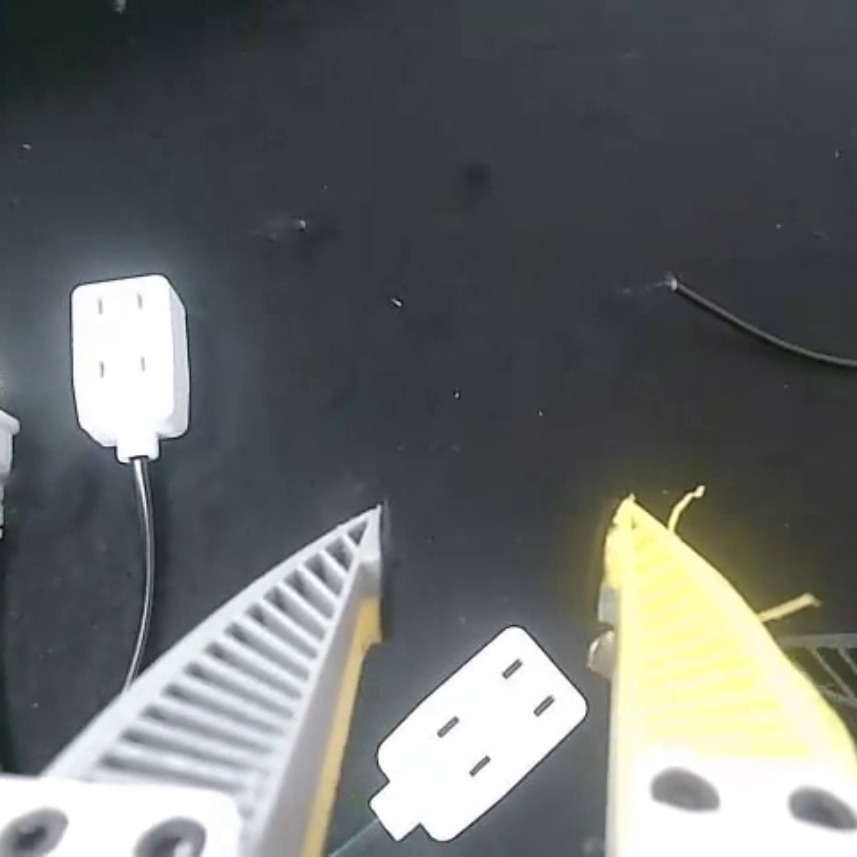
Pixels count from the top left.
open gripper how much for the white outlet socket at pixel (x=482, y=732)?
~3.2 centimeters
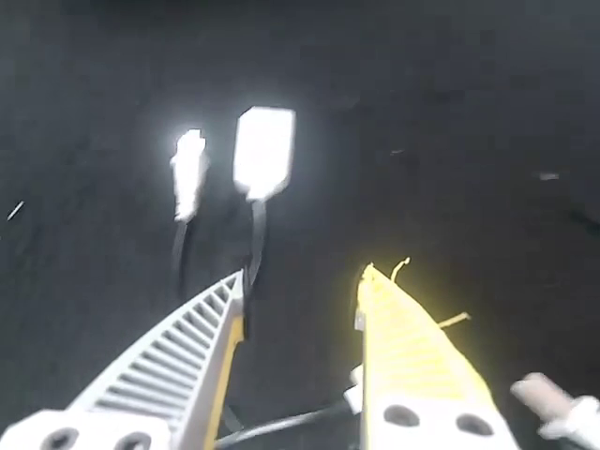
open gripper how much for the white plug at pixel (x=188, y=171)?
~2.1 centimeters
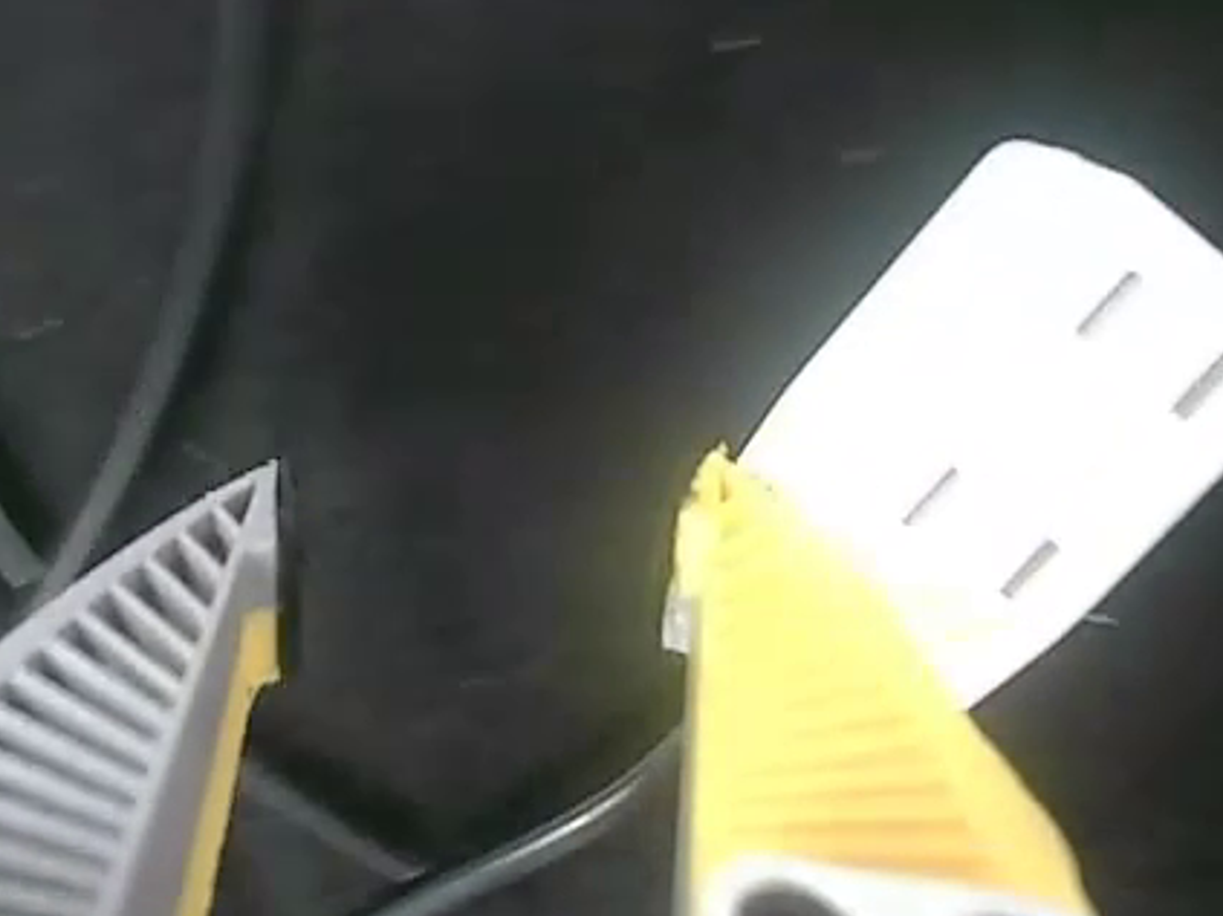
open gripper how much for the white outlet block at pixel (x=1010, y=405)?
~4.2 centimeters
